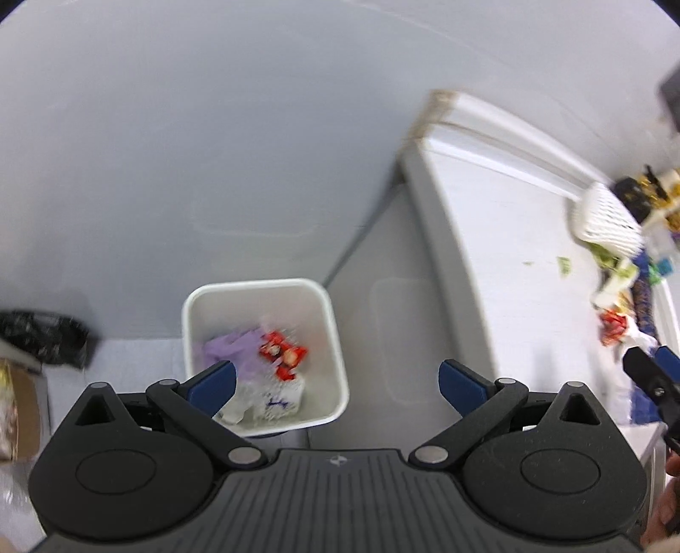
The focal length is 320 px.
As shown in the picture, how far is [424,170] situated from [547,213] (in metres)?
0.18

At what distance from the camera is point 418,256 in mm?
298

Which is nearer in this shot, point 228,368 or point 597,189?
point 228,368

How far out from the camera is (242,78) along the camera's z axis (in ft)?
0.60

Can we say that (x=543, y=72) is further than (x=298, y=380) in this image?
No

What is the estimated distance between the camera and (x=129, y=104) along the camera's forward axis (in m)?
0.17

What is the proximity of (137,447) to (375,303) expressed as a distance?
34.7cm

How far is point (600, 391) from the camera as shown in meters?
0.23

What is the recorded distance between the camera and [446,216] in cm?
23.5

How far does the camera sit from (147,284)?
16.87 inches

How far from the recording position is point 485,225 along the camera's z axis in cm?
24.1

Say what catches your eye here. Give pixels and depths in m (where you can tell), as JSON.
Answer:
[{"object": "red wrapper", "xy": [282, 355], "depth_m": 0.526}, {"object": "white counter", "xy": [509, 263], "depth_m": 0.235}, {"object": "purple glove", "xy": [232, 347], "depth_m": 0.498}, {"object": "cardboard box", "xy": [16, 409]}, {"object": "black bag", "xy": [43, 336]}, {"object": "white trash bin", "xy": [335, 340], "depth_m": 0.419}]

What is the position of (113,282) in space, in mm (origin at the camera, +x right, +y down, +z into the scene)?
(-371, -5, 400)

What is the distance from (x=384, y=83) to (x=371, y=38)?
4.6 centimetres

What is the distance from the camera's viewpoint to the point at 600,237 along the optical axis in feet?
0.93

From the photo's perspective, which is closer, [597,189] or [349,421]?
[597,189]

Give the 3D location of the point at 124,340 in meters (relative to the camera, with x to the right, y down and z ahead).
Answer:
(-0.564, 0.140, 0.644)

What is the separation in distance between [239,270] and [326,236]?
14.6 cm
